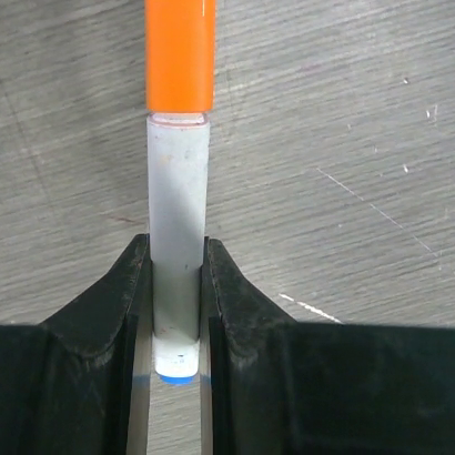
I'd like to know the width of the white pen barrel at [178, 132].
I'd put it at 1.2 cm.
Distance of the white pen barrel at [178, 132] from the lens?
I'd estimate 9.4 cm.
